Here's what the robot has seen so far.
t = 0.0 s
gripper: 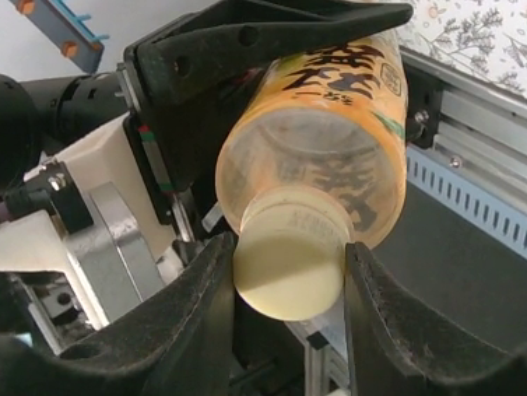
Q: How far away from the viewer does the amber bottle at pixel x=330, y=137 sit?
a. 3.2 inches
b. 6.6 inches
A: b.
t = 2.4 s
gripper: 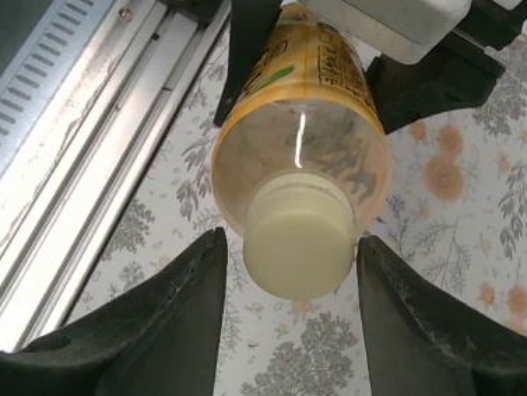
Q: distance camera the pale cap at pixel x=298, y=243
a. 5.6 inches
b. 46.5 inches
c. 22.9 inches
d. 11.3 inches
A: a.
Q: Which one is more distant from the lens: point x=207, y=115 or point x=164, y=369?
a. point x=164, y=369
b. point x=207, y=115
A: b.
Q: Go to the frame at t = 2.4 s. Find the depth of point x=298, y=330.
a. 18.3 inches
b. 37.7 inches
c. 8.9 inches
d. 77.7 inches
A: a.
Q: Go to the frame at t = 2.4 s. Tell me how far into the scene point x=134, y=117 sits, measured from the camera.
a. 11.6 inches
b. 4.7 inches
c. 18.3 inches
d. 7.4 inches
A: c.
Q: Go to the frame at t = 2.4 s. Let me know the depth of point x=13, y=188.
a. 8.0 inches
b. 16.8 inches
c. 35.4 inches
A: b.
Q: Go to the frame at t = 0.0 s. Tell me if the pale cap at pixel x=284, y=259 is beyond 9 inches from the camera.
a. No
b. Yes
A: a.
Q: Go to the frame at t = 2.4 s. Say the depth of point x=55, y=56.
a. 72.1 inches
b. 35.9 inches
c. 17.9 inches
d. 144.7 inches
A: c.
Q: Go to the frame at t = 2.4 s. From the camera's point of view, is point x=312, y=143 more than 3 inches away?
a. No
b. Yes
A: b.
